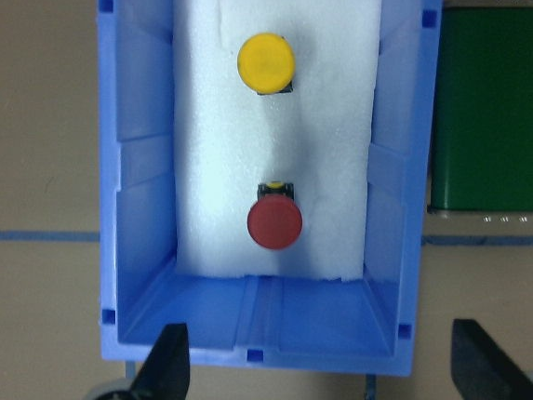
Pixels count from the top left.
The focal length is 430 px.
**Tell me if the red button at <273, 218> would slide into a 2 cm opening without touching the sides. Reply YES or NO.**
NO

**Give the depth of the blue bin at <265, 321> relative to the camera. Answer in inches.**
12.3 in, roughly.

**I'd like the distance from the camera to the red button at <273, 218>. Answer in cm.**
Its depth is about 29.6 cm.

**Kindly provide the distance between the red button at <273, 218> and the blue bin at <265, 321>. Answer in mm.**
Looks like 79 mm.

